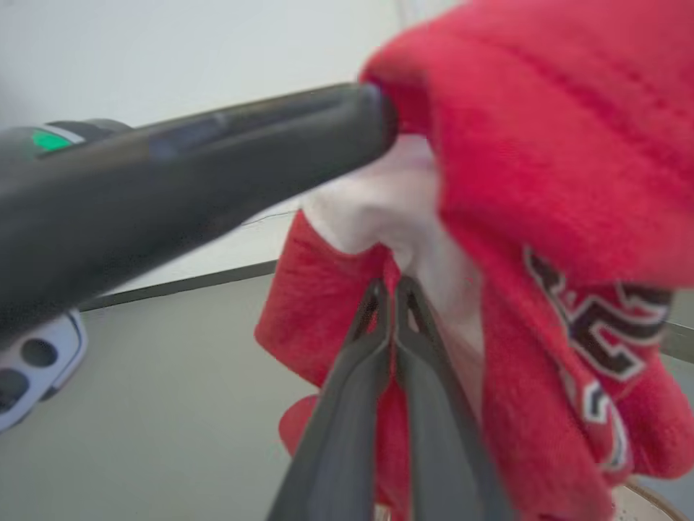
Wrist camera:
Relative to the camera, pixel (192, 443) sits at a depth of 619 millimeters.
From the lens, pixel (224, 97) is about 880 millimeters away.
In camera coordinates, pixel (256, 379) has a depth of 703 millimeters.
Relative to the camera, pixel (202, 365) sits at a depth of 761 millimeters.
